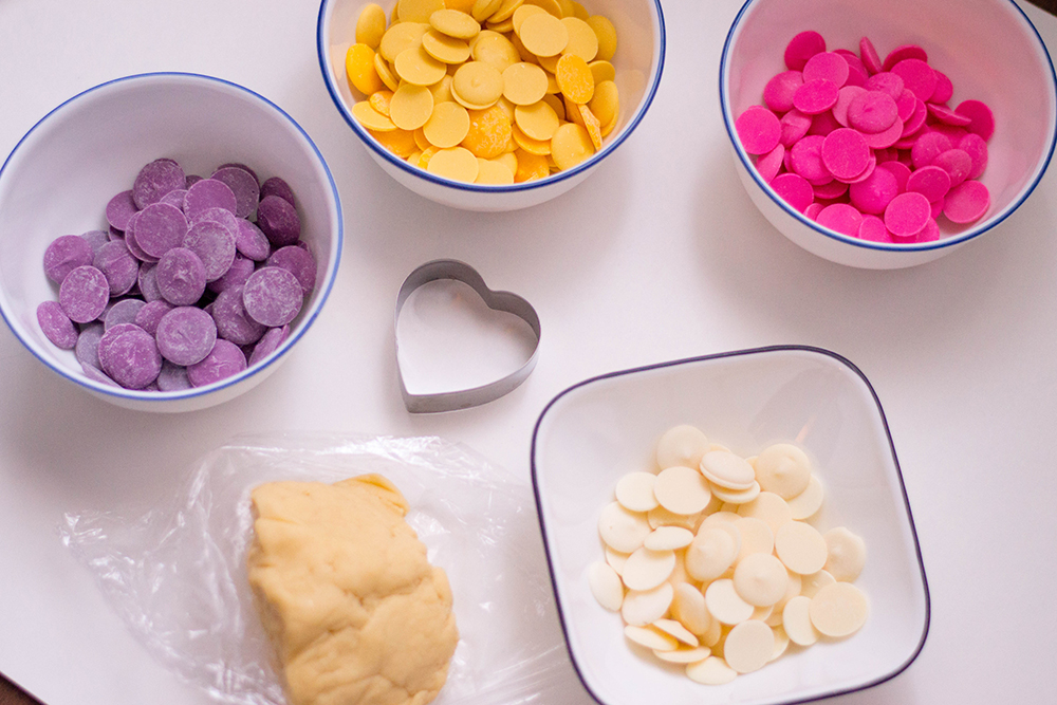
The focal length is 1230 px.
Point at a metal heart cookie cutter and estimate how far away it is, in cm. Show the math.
Position in the image: (492, 303)
Opposite edges: (462, 262), (466, 408)
Span in the image = √((466 − 462)² + (408 − 262)²) = 146 px
Real span ≈ 5.6 cm
Depth = focal length × real span / span in the image = 1230 × 5.6 / 146 = 47.2 cm
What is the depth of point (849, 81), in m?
0.49
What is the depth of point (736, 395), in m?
0.47
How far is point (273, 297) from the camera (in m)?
0.44
